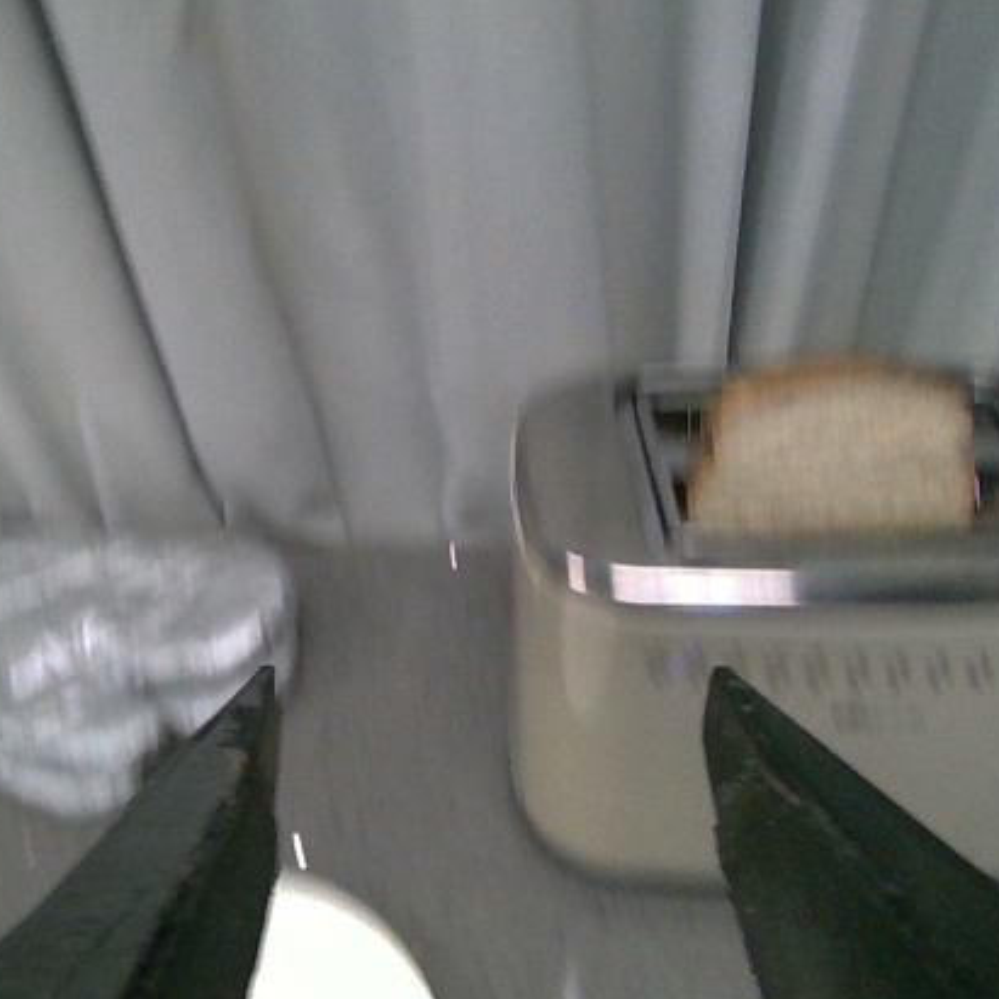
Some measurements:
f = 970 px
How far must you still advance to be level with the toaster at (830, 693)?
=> 176mm
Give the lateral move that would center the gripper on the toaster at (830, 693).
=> Right: 143mm
